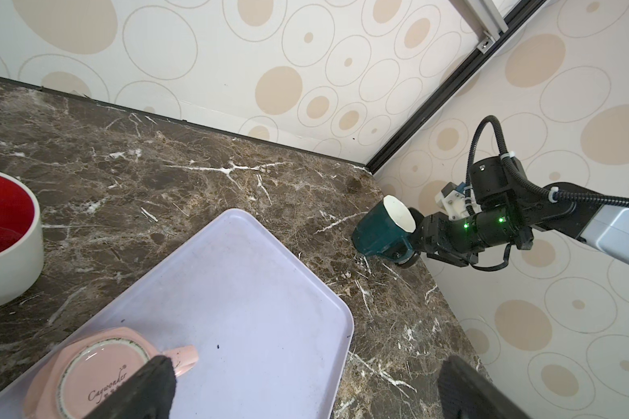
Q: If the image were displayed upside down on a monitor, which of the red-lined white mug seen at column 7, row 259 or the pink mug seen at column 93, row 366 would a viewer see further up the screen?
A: The pink mug.
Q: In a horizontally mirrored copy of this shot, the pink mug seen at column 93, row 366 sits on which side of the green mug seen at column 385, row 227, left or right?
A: Right.
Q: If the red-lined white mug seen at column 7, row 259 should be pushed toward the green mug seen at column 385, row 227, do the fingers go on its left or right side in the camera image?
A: Left.
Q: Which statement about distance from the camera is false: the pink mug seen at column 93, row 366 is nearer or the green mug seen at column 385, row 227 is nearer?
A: The green mug is nearer.
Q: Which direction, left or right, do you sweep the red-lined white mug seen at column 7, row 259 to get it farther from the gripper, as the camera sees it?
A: Left.
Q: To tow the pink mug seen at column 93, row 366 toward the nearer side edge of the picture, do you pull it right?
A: No.
